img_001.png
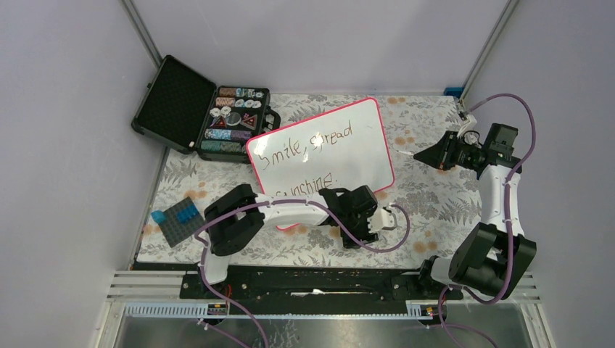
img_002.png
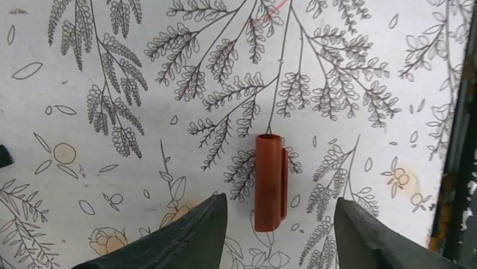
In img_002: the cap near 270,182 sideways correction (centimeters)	left by 0.3
